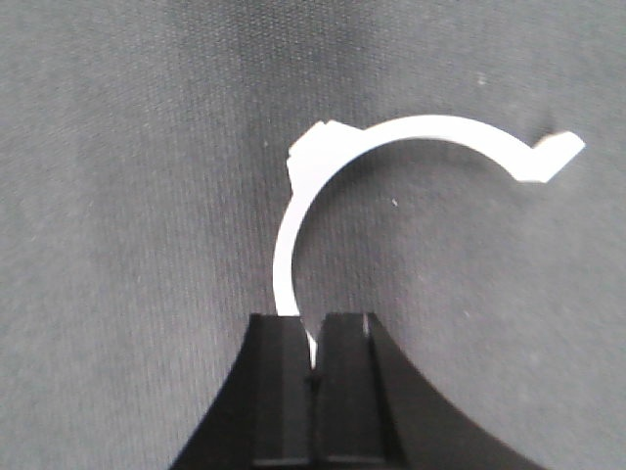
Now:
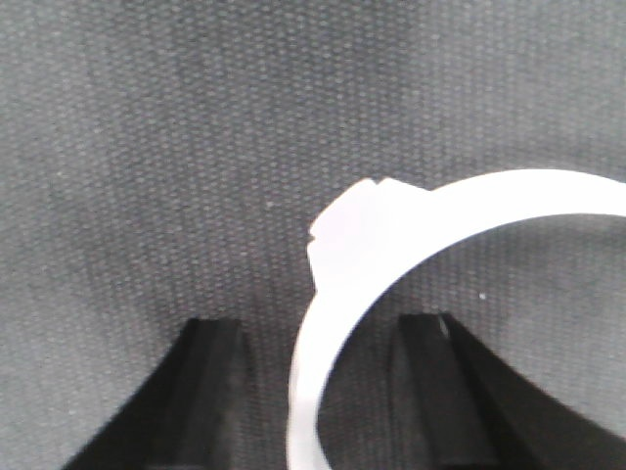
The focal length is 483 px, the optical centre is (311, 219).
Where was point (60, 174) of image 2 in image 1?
[146, 125]
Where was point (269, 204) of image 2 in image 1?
[266, 144]
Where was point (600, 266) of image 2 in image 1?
[464, 183]
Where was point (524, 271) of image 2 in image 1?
[419, 186]
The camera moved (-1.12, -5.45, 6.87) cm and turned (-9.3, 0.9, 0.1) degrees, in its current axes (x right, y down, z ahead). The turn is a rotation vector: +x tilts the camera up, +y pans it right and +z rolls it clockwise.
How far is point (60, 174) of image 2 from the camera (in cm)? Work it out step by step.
Match in image 1: (146, 125)
Lens distortion: small
Without the rotation = (146, 125) rotated by (9.3, -0.9, -0.1) degrees = (129, 40)
Parallax in y = 40 - 174 = -134 px
Pixels from centre = 40 - 219 = -179 px
Depth = (focal length * move down - pixels from centre * move ahead) / parallax = (483 * (-5.45) - (-179) * 6.87) / (-134) = (-2632.35 - (-1229.73)) / (-134) = -1402.62 / (-134) = 10.5 cm
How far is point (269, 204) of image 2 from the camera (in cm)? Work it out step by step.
Match in image 1: (266, 144)
Lens distortion: small
Without the rotation = (266, 144) rotated by (9.3, -0.9, -0.1) degrees = (256, 61)
Parallax in y = 61 - 204 = -143 px
Pixels from centre = 61 - 219 = -158 px
Depth = (focal length * move down - pixels from centre * move ahead) / parallax = (483 * (-5.45) - (-158) * 6.87) / (-143) = (-2632.35 - (-1085.46)) / (-143) = -1546.89 / (-143) = 10.8 cm
